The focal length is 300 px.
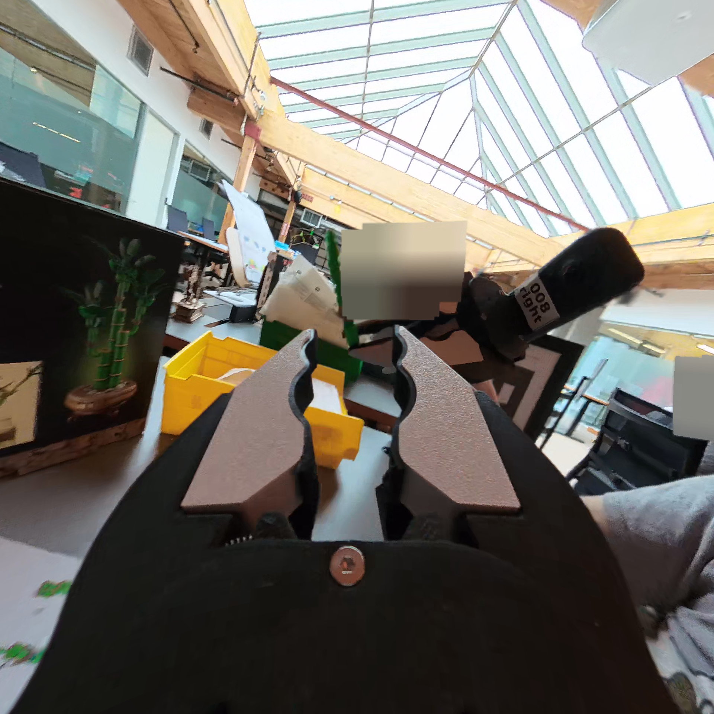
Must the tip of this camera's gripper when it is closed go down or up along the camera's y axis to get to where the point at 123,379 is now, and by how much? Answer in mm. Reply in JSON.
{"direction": "down", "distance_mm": 40}

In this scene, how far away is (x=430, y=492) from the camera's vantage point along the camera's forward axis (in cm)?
6.6

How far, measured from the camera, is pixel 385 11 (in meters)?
4.60

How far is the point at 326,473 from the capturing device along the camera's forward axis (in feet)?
1.53

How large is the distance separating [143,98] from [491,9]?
210.95 inches

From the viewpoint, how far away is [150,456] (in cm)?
36.8

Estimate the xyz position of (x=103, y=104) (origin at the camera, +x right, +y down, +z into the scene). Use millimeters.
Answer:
(-3547, -3536, 4192)

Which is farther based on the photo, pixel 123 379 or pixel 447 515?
pixel 123 379

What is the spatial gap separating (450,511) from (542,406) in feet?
1.84

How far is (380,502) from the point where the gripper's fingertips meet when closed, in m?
0.37

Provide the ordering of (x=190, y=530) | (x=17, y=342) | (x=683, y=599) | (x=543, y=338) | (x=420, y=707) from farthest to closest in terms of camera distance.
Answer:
(x=543, y=338)
(x=683, y=599)
(x=17, y=342)
(x=190, y=530)
(x=420, y=707)

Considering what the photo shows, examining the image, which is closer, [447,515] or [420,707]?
[420,707]

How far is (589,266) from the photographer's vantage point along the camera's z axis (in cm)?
19.1

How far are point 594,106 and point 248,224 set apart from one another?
620.6cm

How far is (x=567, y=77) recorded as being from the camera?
4.35 meters

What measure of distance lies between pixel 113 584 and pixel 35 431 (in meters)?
0.35

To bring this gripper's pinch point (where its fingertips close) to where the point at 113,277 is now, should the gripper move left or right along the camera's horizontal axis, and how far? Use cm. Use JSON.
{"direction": "left", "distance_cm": 23.8}

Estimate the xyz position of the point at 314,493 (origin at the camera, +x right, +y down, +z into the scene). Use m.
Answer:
(-0.058, 0.186, 0.409)

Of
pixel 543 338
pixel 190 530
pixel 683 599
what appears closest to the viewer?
pixel 190 530

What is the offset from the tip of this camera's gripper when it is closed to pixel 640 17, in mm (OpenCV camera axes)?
(1358, -1610, 1279)

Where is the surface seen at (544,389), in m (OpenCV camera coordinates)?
(0.329, 0.057, 0.524)

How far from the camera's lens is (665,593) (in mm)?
299

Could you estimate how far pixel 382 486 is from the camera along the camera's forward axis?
456 mm

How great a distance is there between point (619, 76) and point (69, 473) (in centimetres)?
651.4

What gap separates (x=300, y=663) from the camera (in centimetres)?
4.0

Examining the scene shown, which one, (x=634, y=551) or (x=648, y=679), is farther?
(x=634, y=551)

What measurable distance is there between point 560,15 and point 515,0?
75.2 cm
